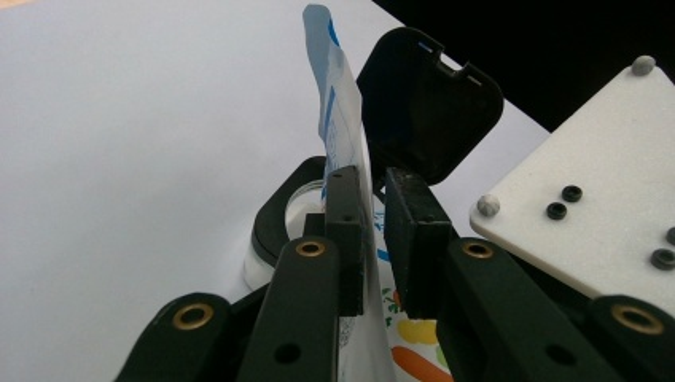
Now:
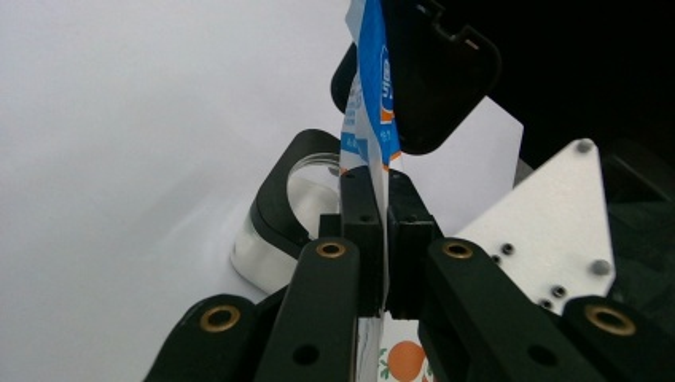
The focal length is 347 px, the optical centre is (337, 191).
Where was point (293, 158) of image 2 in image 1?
[297, 183]
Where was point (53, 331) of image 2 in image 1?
[84, 322]
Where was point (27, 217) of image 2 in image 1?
[78, 221]
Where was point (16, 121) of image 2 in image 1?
[81, 139]
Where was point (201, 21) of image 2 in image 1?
[246, 49]
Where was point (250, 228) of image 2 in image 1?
[253, 252]
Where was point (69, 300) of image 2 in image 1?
[100, 296]
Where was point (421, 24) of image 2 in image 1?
[423, 60]
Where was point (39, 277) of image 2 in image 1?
[79, 274]
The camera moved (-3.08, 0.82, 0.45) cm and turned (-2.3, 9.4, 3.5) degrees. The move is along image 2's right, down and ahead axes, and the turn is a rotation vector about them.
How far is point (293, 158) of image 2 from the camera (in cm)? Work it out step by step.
Match in image 1: (297, 183)
Lens distortion: small
With the camera's turn undone = (297, 183) rotated by (2.3, -9.4, -3.5) degrees = (237, 173)
Shift in x = 237 − 293 = -56 px
Pixels from centre = 237 − 337 = -100 px
Depth = (focal length × move right − pixels from centre × move ahead) / shift = (347 × (-3.08) − (-100) × 0.45) / (-56) = (-1068.76 − (-45)) / (-56) = -1023.76 / (-56) = 18.3 cm
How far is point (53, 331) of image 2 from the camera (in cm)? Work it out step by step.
Match in image 1: (84, 322)
Lens distortion: small
With the camera's turn undone = (84, 322) rotated by (2.3, -9.4, -3.5) degrees = (-1, 343)
Shift in x = -1 − 53 = -54 px
Pixels from centre = -1 − 337 = -338 px
Depth = (focal length × move right − pixels from centre × move ahead) / shift = (347 × (-3.08) − (-338) × 0.45) / (-54) = (-1068.76 − (-152.1)) / (-54) = -916.66 / (-54) = 17.0 cm
